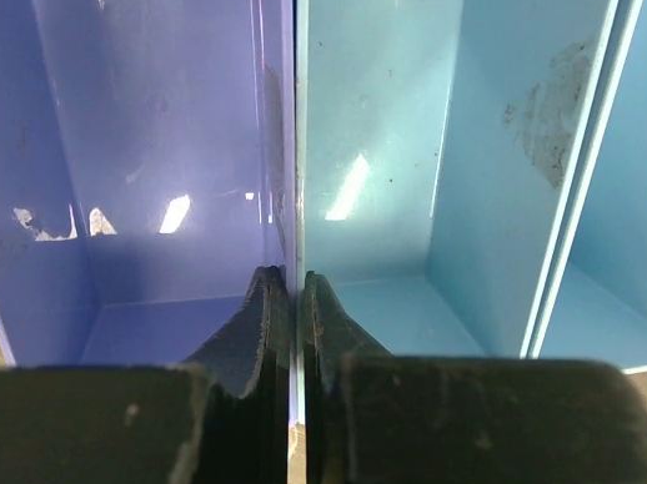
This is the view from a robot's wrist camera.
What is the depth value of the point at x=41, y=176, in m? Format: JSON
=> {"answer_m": 0.147}
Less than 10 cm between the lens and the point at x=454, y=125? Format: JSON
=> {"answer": false}
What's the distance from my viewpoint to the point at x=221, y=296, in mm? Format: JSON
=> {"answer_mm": 204}
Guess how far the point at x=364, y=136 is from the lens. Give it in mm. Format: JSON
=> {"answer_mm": 189}
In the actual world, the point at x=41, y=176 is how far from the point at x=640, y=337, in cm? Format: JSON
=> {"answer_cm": 21.6}
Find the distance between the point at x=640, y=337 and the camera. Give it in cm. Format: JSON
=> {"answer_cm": 18.7}
